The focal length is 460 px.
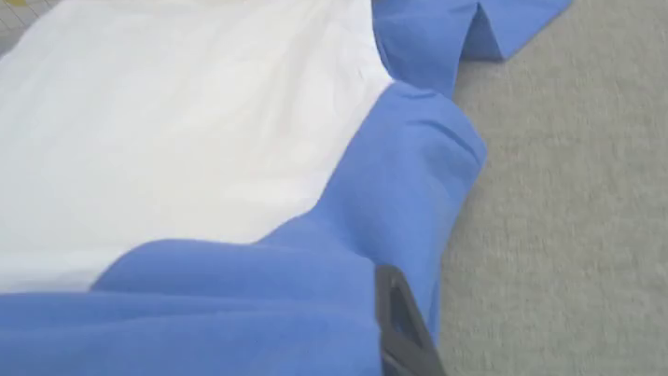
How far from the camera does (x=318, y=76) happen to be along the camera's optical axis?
9.67 inches

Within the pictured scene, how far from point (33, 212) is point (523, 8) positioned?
285 millimetres

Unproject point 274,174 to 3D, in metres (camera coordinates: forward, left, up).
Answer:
(0.220, 0.028, 0.006)

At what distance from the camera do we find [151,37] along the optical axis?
1.115 ft

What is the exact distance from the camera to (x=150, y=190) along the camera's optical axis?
23.3cm

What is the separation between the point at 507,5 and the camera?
26.4 cm

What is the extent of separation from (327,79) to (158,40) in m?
0.159

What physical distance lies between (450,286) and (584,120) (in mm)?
103

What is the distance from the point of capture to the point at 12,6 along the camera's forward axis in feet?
3.381

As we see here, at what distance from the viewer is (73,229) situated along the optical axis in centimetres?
22.6

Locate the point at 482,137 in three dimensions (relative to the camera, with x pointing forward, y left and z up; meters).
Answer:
(0.210, -0.068, 0.023)

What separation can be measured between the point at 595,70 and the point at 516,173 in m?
0.076

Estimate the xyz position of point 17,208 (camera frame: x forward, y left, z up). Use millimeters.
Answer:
(248, 168, -11)

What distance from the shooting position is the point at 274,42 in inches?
11.65

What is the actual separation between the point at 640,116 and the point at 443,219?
4.42 inches

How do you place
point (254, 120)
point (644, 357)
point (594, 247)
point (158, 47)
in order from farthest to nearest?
point (158, 47) → point (254, 120) → point (594, 247) → point (644, 357)

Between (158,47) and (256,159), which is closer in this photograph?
(256,159)

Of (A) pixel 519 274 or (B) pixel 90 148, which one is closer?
(A) pixel 519 274

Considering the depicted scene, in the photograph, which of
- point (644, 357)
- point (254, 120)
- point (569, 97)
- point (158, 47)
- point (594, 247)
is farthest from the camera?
point (158, 47)

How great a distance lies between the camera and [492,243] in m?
0.177

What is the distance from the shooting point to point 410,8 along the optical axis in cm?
25.8

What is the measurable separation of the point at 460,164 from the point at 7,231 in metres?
0.226

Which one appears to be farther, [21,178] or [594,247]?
[21,178]
